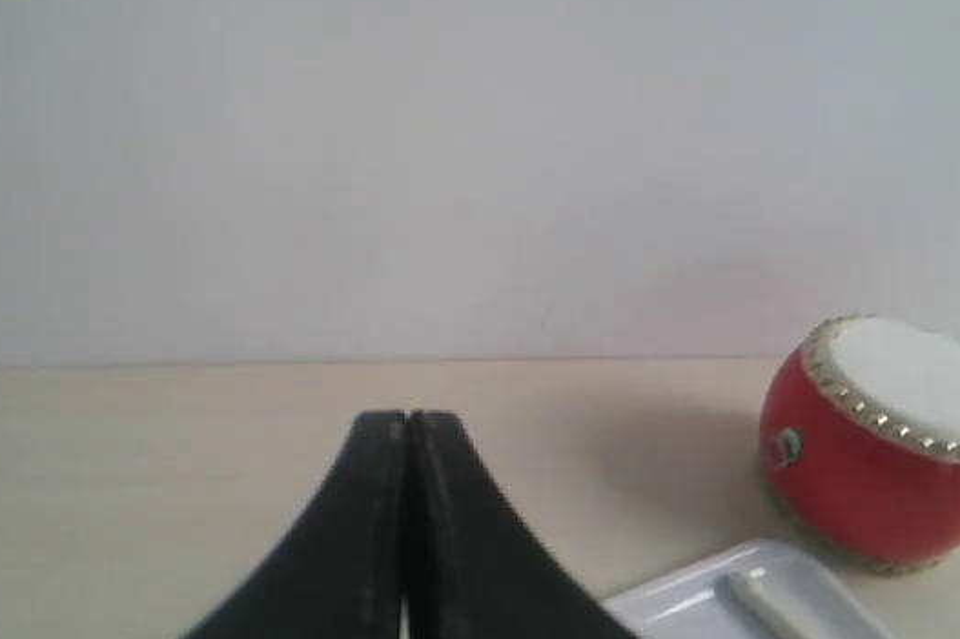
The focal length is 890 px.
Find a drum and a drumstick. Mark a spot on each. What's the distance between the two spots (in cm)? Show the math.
Drum: at (877, 414), depth ≈ 53.7 cm
Drumstick: at (751, 598), depth ≈ 53.9 cm
Difference across the image ≈ 13.3 cm
Depth difference = 53.9 − 53.7 = 0.2 cm
Distance = √(difference across the image² + depth difference²) = √(13.3² + 0.2²) = 13.3 cm
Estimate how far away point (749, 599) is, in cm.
53.9
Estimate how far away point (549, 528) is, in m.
0.57
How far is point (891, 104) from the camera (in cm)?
64.1
